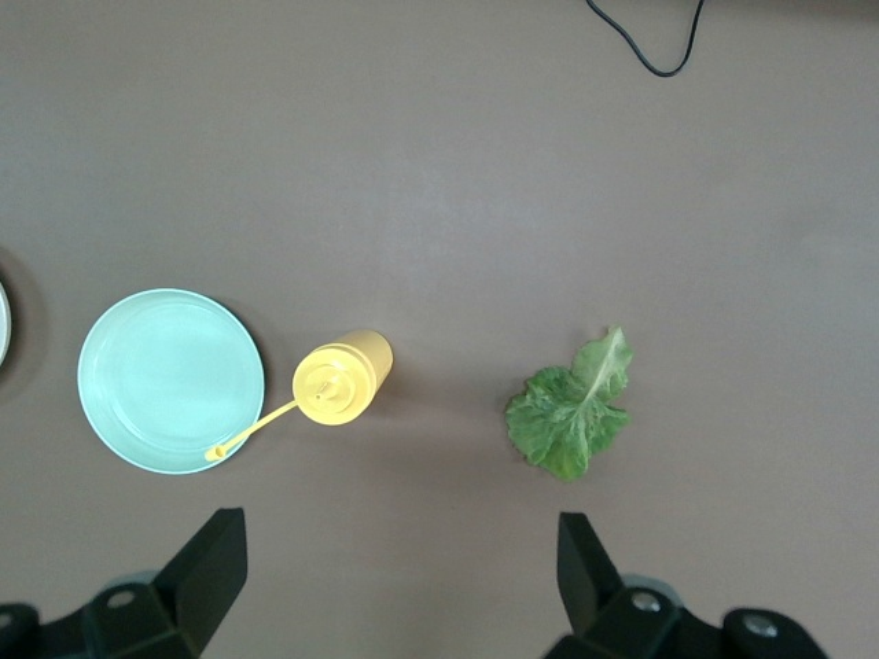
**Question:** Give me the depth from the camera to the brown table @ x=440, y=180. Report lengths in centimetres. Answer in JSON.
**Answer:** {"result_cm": 56.1}

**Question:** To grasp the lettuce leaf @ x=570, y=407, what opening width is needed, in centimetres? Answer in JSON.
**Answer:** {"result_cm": 10.6}

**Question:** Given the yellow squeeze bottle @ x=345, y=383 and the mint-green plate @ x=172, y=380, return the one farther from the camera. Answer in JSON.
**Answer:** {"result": "mint-green plate"}

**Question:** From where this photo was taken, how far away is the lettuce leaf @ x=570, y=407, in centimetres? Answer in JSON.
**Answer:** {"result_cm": 56.3}

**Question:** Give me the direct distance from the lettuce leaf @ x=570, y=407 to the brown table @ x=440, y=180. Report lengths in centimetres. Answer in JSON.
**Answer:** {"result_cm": 27.6}

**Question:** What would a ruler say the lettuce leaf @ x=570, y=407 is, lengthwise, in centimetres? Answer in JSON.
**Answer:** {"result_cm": 16.4}

